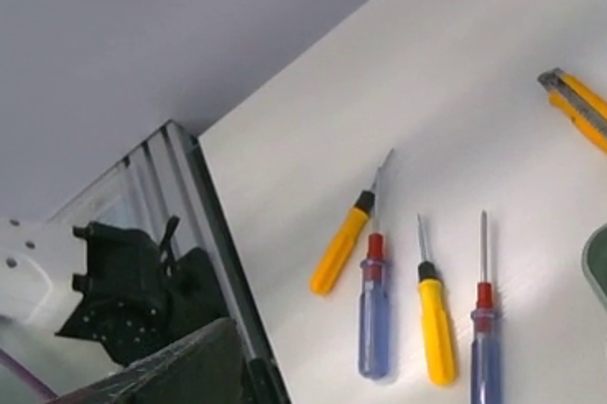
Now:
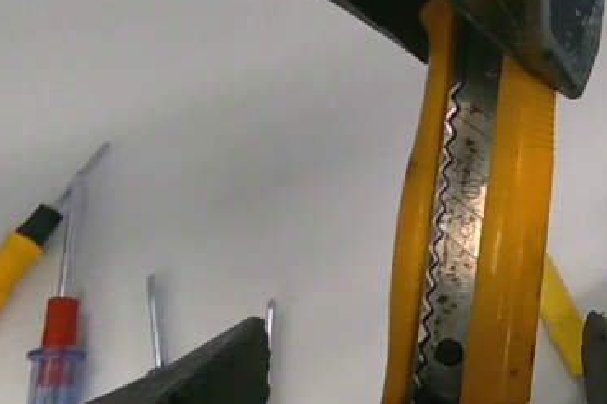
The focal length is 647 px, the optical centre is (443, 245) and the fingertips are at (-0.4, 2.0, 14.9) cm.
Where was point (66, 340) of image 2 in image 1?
[378, 255]
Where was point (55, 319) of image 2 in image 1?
[372, 246]
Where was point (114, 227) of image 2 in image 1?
[400, 193]
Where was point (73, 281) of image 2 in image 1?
[381, 225]
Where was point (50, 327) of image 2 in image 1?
[370, 250]
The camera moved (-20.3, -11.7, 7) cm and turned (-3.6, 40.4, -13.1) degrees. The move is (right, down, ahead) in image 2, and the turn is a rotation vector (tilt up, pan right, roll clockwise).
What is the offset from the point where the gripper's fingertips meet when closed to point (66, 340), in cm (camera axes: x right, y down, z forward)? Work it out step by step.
In image 1: (378, 255)
Lens distortion: small
With the camera's turn undone = (378, 255) rotated by (3.6, -40.4, 13.1) degrees = (-220, 117)
Shift in x = -220 - 66 = -286 px
Pixels from centre = -220 - 443 = -663 px
Depth = (focal length × move right - pixels from centre × move ahead) / shift = (647 × (-20.3) - (-663) × 7) / (-286) = (-13134.1 - (-4641)) / (-286) = -8493.1 / (-286) = 29.7 cm
Right of the camera ≈ -17.6 cm
Down from the camera ≈ 4.4 cm
From the fingertips = (right, down, depth) - fingertips = (-17.6, 4.4, 29.7) - (-0.4, 2.0, 14.9) = (-17.2, 2.4, 14.8) cm
Between the fingers? no
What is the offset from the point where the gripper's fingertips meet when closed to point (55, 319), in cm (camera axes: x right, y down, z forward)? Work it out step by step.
In image 1: (372, 246)
Lens distortion: small
With the camera's turn undone = (372, 246) rotated by (3.6, -40.4, 13.1) degrees = (-229, 101)
Shift in x = -229 - 55 = -284 px
Pixels from centre = -229 - 443 = -672 px
Depth = (focal length × move right - pixels from centre × move ahead) / shift = (647 × (-20.3) - (-672) × 7) / (-284) = (-13134.1 - (-4704)) / (-284) = -8430.1 / (-284) = 29.7 cm
Right of the camera ≈ -18.1 cm
Down from the camera ≈ 3.4 cm
From the fingertips = (right, down, depth) - fingertips = (-18.1, 3.4, 29.7) - (-0.4, 2.0, 14.9) = (-17.7, 1.4, 14.8) cm
Between the fingers? no
